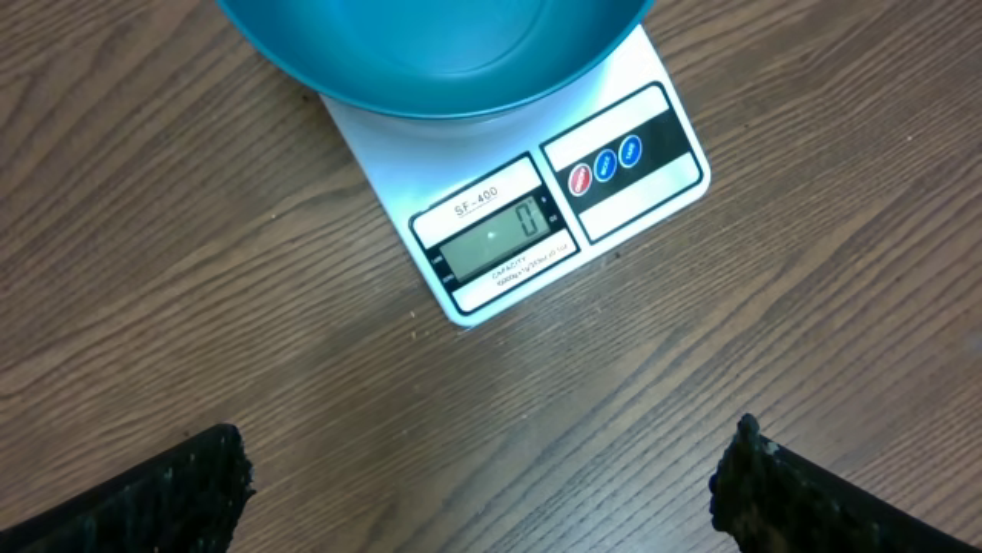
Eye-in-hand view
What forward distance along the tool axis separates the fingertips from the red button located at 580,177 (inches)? 6.7 in.
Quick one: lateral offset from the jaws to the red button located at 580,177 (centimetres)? Right by 4.3 cm.
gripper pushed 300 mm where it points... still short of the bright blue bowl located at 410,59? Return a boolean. False
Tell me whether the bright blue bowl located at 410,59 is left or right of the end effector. Left.
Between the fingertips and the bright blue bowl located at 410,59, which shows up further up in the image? The bright blue bowl located at 410,59.
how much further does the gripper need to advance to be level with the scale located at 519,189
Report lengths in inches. 6.5 in.
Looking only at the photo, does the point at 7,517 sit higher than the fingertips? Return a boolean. False.
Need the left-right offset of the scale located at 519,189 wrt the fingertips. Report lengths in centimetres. Right by 1.3 cm.
